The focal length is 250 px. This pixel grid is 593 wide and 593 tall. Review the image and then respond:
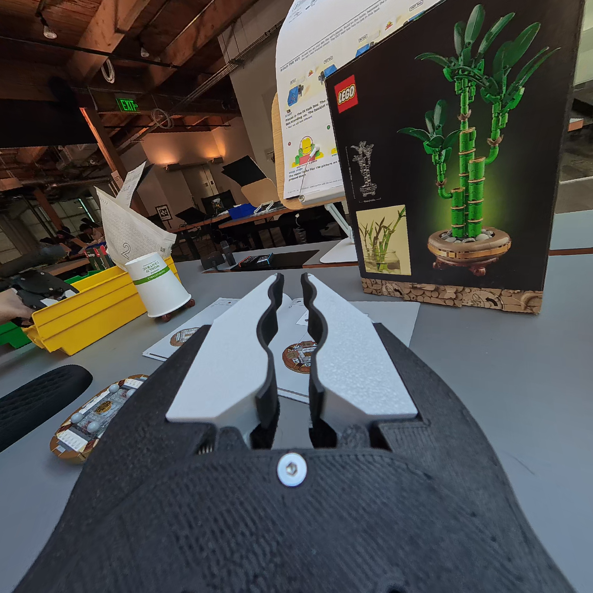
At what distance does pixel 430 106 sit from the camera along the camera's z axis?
0.712ft

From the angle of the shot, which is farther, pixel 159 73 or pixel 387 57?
pixel 159 73

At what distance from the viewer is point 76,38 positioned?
350.3 cm

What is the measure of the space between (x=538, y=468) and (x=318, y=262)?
0.459 m

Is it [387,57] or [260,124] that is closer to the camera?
[387,57]

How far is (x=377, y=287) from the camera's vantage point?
0.348 m

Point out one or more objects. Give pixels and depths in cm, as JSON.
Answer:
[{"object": "upturned paper cup", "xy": [160, 285], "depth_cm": 47.9}, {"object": "tall set box", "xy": [449, 160], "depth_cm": 22.6}, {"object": "yellow bin", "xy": [86, 314], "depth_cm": 49.1}, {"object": "open instruction booklet", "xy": [298, 356], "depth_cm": 28.5}]

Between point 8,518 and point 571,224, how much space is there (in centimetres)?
73.5

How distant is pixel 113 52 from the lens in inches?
148.67

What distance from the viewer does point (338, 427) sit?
7.4 cm

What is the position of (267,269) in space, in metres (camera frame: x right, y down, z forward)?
(-0.075, -0.070, 0.635)

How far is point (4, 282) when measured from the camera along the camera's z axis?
1.576ft

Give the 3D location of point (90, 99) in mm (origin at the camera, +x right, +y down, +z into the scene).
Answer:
(-3472, -3311, 4184)

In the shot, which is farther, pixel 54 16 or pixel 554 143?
pixel 54 16

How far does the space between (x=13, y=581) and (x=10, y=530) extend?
0.051 meters

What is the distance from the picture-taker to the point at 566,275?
0.276m

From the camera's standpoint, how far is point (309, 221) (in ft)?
6.472

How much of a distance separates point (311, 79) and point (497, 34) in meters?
0.339
